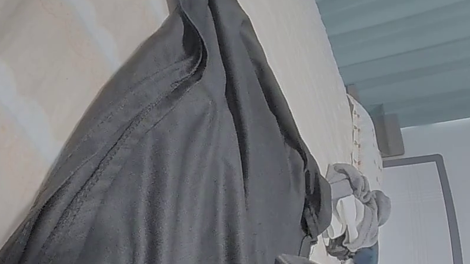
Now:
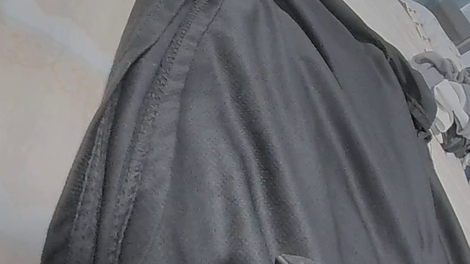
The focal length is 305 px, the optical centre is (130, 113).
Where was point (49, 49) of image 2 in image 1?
[11, 130]
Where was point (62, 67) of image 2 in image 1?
[16, 151]
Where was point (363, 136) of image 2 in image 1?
[247, 240]
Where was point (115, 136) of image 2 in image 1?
[40, 223]
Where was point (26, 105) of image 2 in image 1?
out of view
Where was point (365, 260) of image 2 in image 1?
out of view
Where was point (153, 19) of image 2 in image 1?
[109, 117]
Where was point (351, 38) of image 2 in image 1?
[280, 143]
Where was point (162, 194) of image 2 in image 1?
out of view
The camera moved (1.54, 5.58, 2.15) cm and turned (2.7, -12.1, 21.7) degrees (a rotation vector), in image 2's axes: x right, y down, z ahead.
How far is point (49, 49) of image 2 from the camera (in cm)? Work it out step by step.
Match in image 1: (11, 130)
Lens distortion: too large to triangulate
Depth ≈ 12.3 cm
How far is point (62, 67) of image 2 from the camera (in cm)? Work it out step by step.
Match in image 1: (16, 151)
Lens distortion: small
Without the rotation = (16, 151) rotated by (-2.7, 12.1, -21.7) degrees = (106, 190)
Shift in y = 190 - 67 = 123 px
Pixels from centre = 190 - 113 = 77 px
Depth = (focal length · move down - pixels from centre · move ahead) / shift = (305 · 5.58 - 77 · 2.15) / 123 = (1701.9 - 165.55) / 123 = 1536.35 / 123 = 12.5 cm
